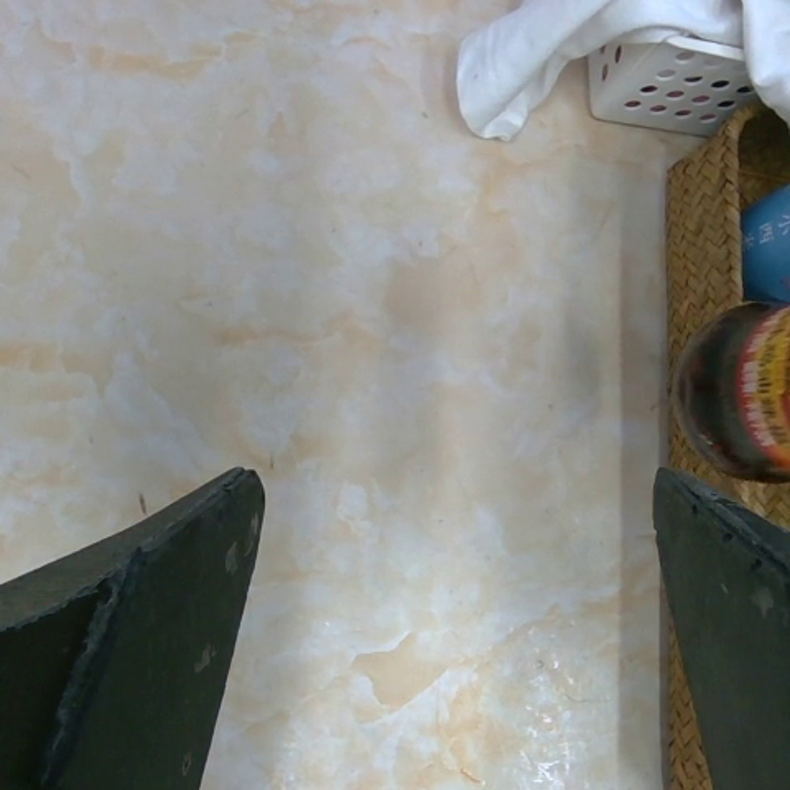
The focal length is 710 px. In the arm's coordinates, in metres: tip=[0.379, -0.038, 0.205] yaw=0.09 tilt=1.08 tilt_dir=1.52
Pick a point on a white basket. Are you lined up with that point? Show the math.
White basket: pixel (667, 86)
Spot straight below the gripper: (348, 512)
Gap right in the image ~ 0.142 m
Gap up in the image ~ 0.205 m
Image right, in the arm's axes = (cos(yaw), sin(yaw)) = (cos(0.09), sin(0.09)) = (0.996, 0.090)
Image up, in the arm's axes = (-sin(yaw), cos(yaw)) = (-0.090, 0.996)
Move = gap right * image right + gap up * image up = 0.142 * (0.996, 0.090) + 0.205 * (-0.090, 0.996) = (0.123, 0.217) m
New position = tip + move = (0.379, -0.038) + (0.123, 0.217) = (0.502, 0.179) m
Length of the move = sqrt(0.123**2 + 0.217**2) = 0.249 m
Lined up (within 0.02 m)? 0.249 >= 0.02, so no
